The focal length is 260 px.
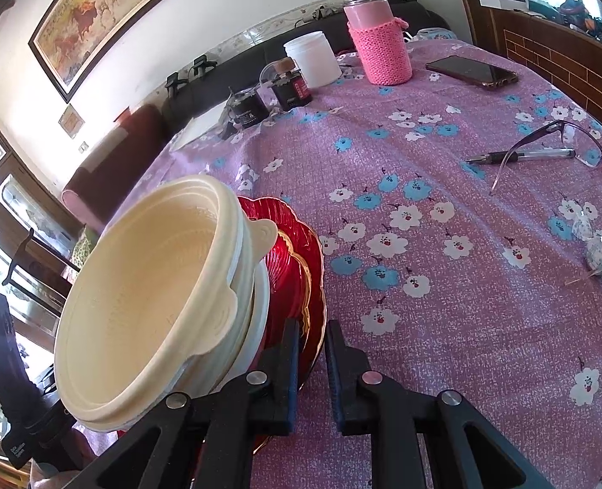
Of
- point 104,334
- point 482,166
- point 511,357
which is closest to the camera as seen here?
point 511,357

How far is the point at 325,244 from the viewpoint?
0.650 ft

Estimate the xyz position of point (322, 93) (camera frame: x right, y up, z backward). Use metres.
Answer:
(0.037, 0.269, -0.407)

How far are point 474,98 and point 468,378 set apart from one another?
1.054ft

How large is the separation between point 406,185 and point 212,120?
569 mm

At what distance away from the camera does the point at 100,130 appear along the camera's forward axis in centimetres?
168.0

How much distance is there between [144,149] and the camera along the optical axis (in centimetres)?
145.7

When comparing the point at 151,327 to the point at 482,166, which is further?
the point at 482,166

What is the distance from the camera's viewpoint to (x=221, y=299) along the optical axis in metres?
0.08

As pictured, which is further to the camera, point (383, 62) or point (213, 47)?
point (213, 47)

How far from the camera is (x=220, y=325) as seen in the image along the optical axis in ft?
0.25

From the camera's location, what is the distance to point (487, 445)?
3.9 centimetres

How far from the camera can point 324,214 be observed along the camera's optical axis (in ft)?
0.72

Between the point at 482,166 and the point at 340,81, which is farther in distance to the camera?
the point at 340,81

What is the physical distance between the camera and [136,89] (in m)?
1.46

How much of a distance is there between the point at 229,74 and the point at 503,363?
1702 mm

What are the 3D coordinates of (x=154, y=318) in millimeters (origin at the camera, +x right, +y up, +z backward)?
(-95, -46, -145)

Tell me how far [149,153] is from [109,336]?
1.78 metres

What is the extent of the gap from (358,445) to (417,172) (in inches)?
8.04

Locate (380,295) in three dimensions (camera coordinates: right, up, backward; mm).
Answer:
(49, -31, -154)

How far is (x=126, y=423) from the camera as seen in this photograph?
0.194 ft

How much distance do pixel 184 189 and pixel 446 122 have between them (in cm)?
26.5

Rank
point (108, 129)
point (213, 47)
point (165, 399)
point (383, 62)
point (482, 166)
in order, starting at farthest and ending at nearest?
point (108, 129) → point (213, 47) → point (383, 62) → point (482, 166) → point (165, 399)
